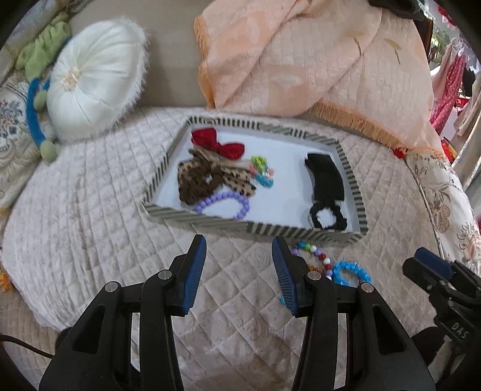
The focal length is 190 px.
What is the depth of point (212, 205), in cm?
27.2
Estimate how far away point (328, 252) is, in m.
0.238
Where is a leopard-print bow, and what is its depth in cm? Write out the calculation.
Position in the image: (206, 164)
Edges: (177, 178), (248, 169)
Apparent span = √((248 - 177)² + (178 - 169)²) = 72 px
Physical span ≈ 11.2 cm
Depth = focal length · physical span / apparent span = 190 · 11.2 / 72 = 29.6 cm
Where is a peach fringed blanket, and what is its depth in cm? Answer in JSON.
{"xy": [346, 61], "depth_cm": 29.8}
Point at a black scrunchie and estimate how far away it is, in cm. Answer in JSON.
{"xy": [341, 223], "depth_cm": 25.4}
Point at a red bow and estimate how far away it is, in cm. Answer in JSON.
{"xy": [203, 137], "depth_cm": 31.1}
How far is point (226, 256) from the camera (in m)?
0.230
